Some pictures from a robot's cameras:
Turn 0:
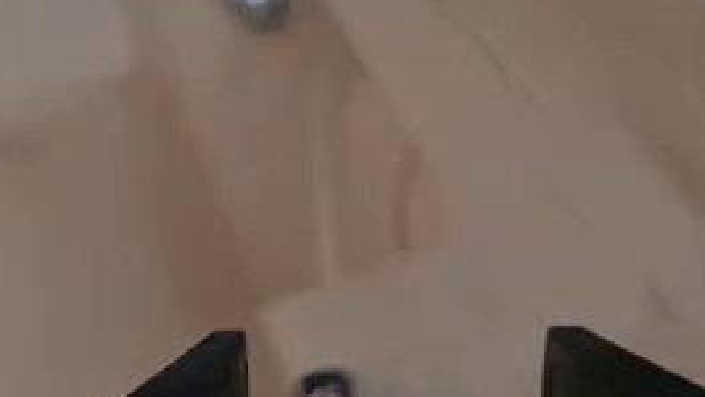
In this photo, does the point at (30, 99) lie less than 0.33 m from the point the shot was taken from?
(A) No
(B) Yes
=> B
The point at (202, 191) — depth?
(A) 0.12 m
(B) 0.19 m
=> B
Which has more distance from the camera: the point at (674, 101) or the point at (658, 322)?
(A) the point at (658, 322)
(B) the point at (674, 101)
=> B
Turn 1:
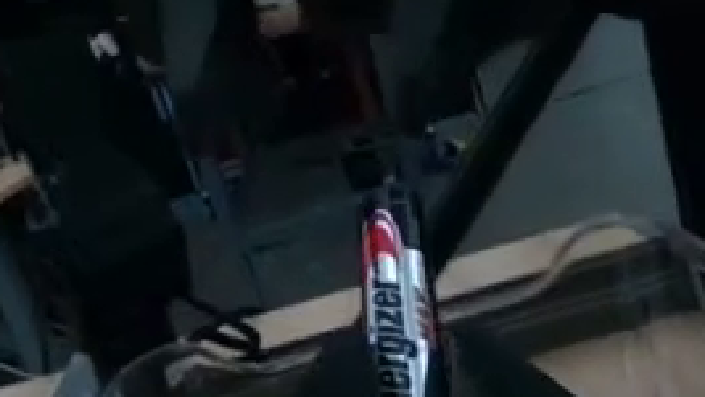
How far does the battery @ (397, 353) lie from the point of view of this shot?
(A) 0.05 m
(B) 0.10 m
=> B
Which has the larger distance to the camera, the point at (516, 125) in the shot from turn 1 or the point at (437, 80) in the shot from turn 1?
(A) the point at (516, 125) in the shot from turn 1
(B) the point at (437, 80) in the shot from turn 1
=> A
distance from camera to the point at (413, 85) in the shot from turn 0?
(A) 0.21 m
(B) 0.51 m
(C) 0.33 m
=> A
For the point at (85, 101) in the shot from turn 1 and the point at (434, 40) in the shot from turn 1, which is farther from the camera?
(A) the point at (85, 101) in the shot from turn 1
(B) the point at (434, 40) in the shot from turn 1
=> A
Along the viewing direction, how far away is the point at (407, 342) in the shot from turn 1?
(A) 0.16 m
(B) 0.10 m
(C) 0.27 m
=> B
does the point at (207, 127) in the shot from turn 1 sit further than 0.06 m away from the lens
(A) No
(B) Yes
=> B
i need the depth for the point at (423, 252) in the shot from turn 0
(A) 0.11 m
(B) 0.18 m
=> B
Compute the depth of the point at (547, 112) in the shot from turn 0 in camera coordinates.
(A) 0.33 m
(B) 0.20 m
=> B
